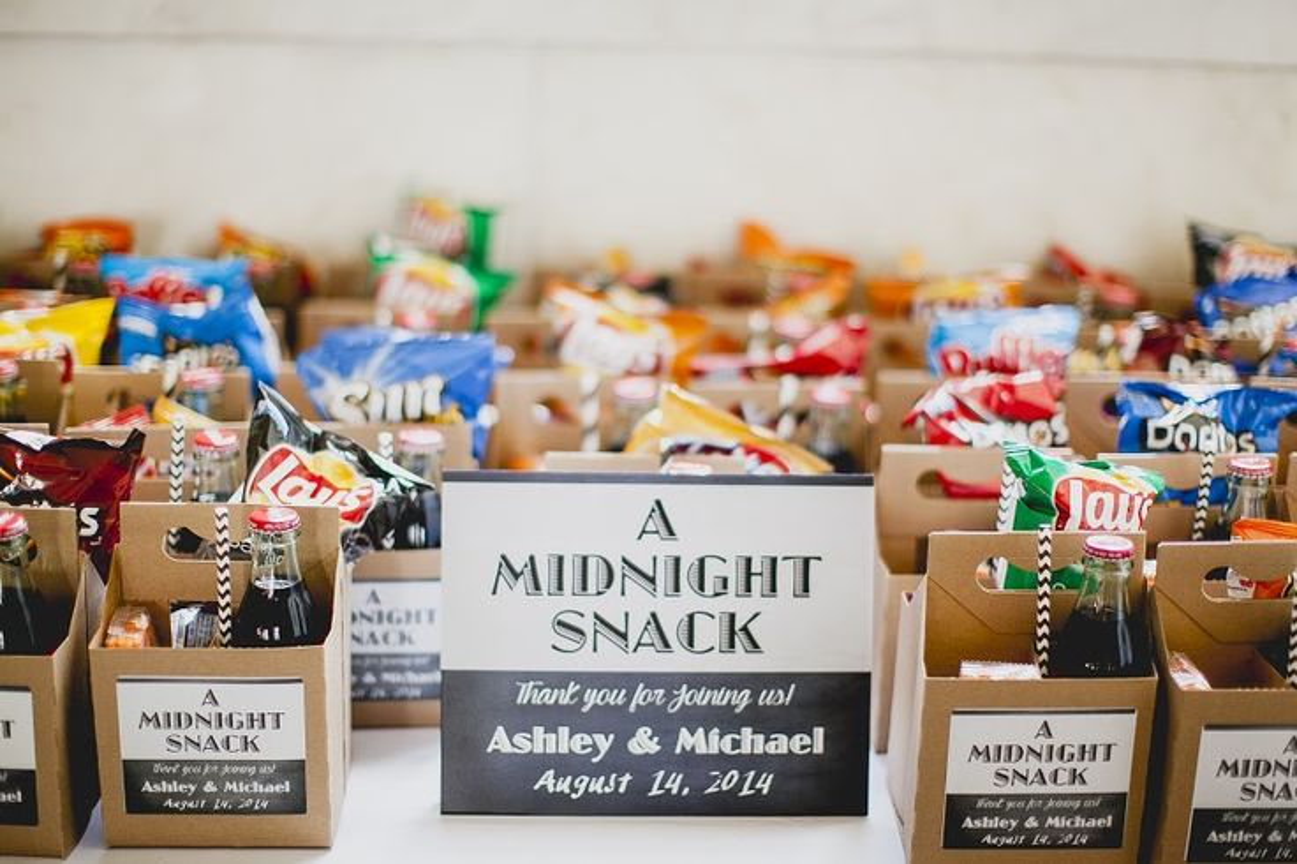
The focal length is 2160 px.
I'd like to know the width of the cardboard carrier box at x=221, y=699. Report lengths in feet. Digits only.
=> 0.5
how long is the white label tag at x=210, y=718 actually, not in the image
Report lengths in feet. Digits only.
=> 0.4
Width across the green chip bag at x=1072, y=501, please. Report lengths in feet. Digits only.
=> 0.3
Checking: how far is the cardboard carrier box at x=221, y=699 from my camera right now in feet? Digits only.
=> 4.2
